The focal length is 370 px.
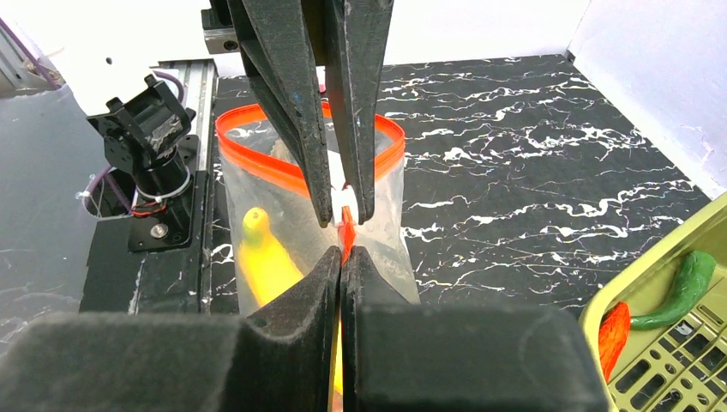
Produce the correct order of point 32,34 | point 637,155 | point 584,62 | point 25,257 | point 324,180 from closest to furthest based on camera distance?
point 324,180 < point 32,34 < point 25,257 < point 637,155 < point 584,62

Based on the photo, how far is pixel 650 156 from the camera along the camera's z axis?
591mm

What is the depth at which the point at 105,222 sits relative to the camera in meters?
0.453

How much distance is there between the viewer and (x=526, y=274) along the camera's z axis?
0.442 meters

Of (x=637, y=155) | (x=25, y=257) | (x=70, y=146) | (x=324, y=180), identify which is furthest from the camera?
(x=637, y=155)

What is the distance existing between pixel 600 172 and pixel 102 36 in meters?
0.653

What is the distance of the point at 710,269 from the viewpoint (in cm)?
40.2

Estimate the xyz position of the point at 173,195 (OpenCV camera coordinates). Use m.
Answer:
(-0.239, -0.018, 0.464)

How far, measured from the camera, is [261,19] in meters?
0.109

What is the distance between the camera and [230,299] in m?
0.402

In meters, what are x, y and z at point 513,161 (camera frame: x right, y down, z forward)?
(0.227, -0.073, 0.564)

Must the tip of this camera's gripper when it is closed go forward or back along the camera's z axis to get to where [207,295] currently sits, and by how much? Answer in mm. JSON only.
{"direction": "forward", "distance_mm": 257}

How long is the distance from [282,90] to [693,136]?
71.6cm

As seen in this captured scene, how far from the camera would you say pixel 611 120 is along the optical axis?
0.646 meters

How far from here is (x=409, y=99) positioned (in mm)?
649

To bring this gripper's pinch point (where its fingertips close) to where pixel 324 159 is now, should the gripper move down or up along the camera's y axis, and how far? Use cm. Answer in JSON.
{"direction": "up", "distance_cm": 3.5}

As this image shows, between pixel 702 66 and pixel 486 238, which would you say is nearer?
pixel 486 238

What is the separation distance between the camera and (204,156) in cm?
53.6

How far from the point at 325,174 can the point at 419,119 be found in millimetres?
508

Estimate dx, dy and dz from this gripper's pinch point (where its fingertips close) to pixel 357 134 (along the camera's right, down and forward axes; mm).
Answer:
(6, -43, -20)

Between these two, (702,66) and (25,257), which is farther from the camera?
(702,66)

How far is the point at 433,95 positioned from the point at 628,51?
36.8 centimetres

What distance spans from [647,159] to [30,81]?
1.015 m

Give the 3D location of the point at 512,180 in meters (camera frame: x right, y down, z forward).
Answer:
(0.215, -0.042, 0.539)

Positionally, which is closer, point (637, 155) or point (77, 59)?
point (77, 59)

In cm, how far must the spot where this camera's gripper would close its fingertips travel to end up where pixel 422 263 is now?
30.8

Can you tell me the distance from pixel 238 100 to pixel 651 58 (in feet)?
2.317
